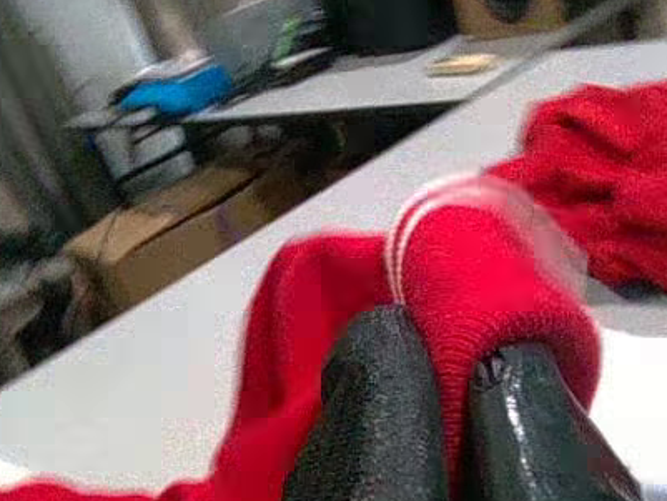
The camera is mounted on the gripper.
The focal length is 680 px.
From the camera's point of view, which is nearer: the surface at (632, 102) or the surface at (458, 393)?
=> The surface at (458, 393).
how far away is the red garment seen at (483, 275) from the surface at (632, 102)
Give it in m. Round it.
=> 0.52 m.
What is the Euclidean distance between the surface at (453, 272) and the surface at (333, 455)? Give it in m. Round it.
=> 0.03 m.
Can you measure the surface at (458, 393) to the surface at (511, 335)? Give it in m. Round it.
=> 0.01 m.
The red garment seen at (483, 275) is how far from the camera? Give it in m. Round it.
=> 0.08 m.
Compute the depth of the surface at (511, 335) in camera coordinates. Give it in m. Round it.
=> 0.07 m.
Depth-wise, the surface at (333, 455) or the surface at (453, 272): which comes first?
=> The surface at (333, 455).
